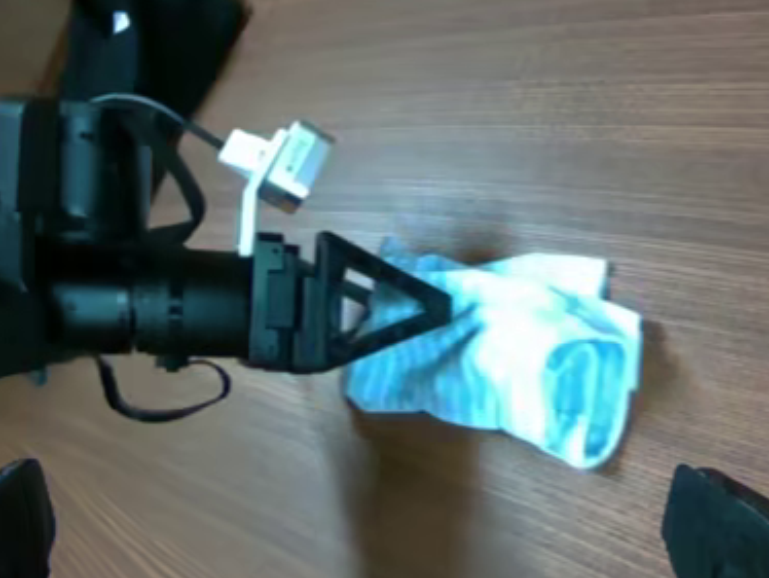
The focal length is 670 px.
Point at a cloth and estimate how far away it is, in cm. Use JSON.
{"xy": [525, 369], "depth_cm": 32.3}
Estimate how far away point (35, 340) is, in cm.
28.3
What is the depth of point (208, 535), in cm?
45.2
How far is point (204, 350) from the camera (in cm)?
31.0
